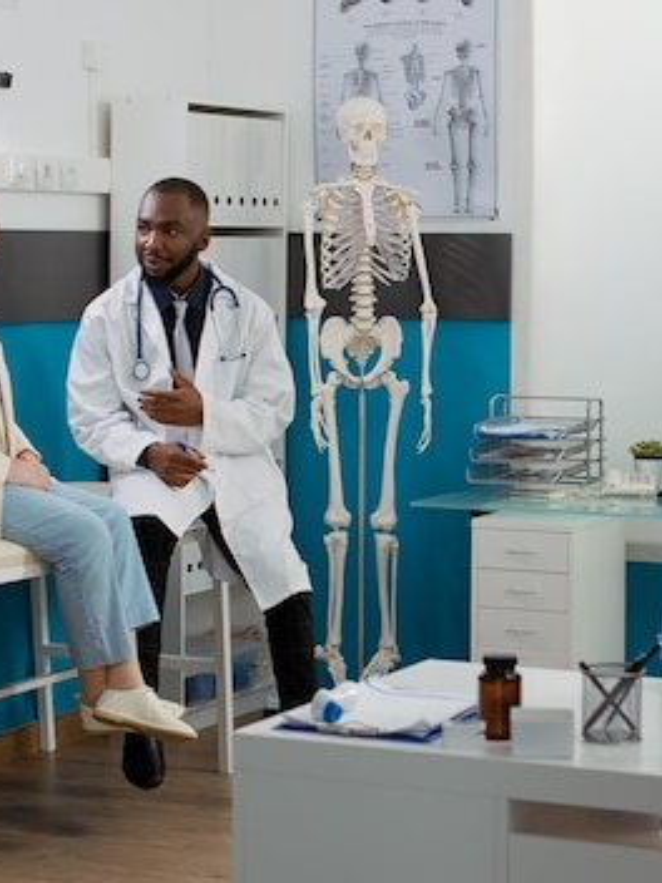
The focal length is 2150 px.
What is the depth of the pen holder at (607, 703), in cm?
276.0
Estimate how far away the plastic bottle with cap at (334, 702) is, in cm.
287.2
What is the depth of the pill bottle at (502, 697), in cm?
277.1
